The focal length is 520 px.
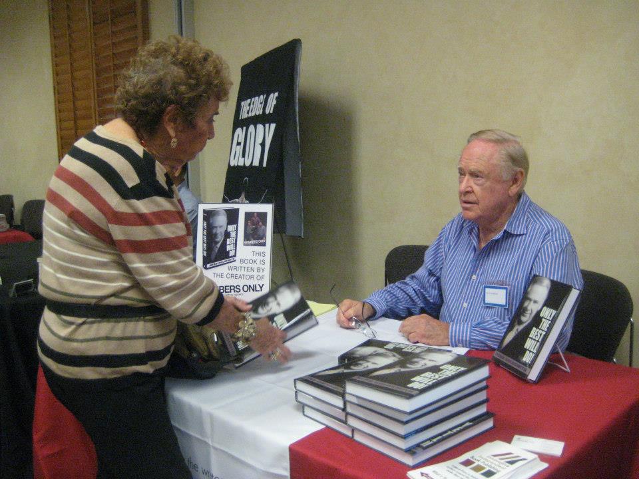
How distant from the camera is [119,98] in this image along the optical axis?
1.20 meters

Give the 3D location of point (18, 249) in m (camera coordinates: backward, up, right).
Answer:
(-3.08, -0.06, -1.78)

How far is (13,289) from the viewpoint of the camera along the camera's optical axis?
2.35m

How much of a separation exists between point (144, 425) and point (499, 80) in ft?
7.57

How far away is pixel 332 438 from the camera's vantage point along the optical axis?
1070mm

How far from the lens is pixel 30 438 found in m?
2.31

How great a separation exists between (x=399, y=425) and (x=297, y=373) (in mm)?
523

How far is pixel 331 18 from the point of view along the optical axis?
3.37 meters

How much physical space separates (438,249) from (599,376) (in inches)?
33.8

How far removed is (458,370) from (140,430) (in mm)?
724

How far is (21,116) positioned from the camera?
664cm

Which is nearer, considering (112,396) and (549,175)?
(112,396)

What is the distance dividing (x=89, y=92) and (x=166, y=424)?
5167mm

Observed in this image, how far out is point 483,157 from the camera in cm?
188

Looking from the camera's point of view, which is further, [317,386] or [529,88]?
[529,88]

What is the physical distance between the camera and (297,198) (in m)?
3.20

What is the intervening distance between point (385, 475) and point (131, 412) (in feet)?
1.96

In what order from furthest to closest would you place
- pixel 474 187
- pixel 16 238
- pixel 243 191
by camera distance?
pixel 16 238 → pixel 243 191 → pixel 474 187

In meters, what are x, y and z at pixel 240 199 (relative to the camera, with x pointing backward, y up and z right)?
(-3.17, 0.24, -0.48)

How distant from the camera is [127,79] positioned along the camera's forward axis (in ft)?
3.92

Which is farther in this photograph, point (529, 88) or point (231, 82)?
point (529, 88)

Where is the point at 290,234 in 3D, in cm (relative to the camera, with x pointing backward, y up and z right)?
(-323, 3, -18)

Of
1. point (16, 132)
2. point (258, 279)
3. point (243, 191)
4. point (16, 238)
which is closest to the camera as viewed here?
point (258, 279)
